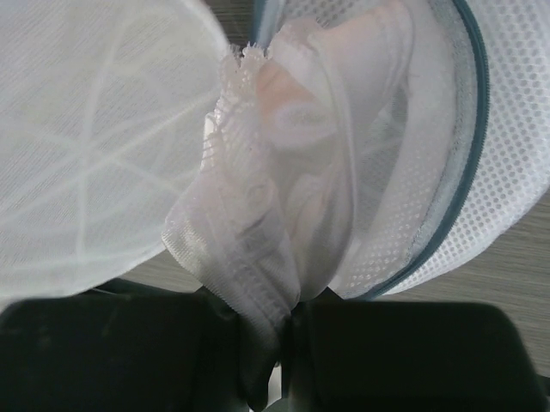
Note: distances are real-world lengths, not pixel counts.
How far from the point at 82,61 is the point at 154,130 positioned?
0.072m

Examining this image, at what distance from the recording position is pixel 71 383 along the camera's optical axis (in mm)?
30

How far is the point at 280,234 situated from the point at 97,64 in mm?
238

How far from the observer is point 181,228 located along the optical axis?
85mm

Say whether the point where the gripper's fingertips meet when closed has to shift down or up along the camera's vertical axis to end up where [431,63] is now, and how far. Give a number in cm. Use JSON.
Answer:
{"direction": "up", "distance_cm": 9.2}

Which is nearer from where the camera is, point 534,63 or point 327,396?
point 327,396

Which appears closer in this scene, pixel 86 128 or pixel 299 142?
pixel 299 142

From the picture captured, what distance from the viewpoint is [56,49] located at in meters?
0.248

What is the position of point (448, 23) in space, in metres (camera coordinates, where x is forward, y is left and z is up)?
(0.172, -0.089, 0.094)

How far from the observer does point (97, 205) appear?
11.02 inches

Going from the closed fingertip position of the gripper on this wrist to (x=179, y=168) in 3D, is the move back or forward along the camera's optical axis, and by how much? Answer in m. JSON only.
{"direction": "forward", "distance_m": 0.115}

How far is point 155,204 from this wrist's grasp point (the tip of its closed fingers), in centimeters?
16.0

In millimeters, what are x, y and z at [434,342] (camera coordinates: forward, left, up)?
(32, -15, -13)

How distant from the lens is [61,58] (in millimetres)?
251

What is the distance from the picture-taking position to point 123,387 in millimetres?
30

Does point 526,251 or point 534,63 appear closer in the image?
point 534,63

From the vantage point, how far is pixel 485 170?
20.3 centimetres

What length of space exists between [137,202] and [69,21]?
138mm

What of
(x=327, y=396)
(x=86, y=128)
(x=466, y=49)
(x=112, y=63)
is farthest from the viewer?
(x=86, y=128)

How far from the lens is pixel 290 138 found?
10.0 cm

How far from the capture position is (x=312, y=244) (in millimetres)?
97

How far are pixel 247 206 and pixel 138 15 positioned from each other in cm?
20.9

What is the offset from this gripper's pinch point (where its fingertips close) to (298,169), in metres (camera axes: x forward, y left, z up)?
(-0.049, -0.009, 0.029)

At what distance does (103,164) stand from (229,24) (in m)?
0.151

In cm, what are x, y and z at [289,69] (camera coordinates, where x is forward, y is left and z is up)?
(10.9, -0.4, 4.4)

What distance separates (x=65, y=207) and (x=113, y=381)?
302mm

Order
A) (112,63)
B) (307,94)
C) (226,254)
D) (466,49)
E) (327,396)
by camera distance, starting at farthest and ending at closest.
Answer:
(112,63) > (466,49) > (307,94) > (226,254) > (327,396)
